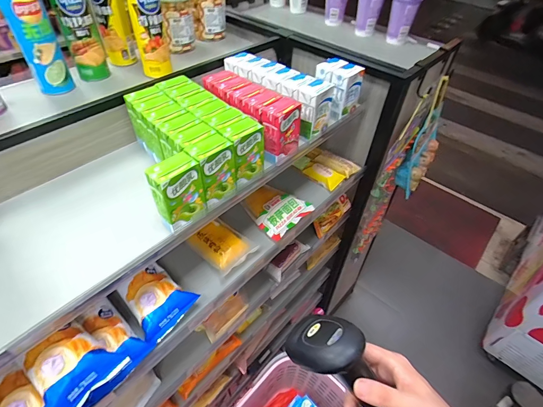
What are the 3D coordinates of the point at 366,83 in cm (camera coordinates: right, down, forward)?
(23.3, -29.4, 78.5)

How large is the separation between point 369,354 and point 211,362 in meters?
0.535

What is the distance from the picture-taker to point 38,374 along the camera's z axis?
0.409 meters

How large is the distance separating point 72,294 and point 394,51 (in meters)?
0.945

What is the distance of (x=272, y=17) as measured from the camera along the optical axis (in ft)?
3.785

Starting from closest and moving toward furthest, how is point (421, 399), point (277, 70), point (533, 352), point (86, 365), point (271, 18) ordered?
point (421, 399), point (86, 365), point (277, 70), point (271, 18), point (533, 352)

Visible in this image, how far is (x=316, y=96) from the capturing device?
603mm

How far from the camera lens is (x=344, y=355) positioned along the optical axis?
0.351 metres

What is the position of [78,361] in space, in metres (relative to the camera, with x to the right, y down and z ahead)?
(-0.256, 0.210, 0.424)

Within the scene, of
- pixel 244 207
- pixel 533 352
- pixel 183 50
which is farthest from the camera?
pixel 533 352

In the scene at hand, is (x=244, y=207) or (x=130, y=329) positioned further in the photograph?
(x=244, y=207)

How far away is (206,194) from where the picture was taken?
49.9 centimetres

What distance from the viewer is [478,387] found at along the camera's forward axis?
63.45 inches

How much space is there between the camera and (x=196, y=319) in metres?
0.583

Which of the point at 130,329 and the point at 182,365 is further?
the point at 182,365

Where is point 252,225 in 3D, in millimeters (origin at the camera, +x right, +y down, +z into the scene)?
(-43, 51, 733)

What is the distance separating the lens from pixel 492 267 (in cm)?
236.6

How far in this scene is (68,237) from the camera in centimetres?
51.4

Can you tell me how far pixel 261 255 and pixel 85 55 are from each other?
1.853ft

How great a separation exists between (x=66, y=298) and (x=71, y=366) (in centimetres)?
8.8

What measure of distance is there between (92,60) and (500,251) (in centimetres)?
281.2

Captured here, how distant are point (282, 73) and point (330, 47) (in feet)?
0.662

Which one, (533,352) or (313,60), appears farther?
(533,352)
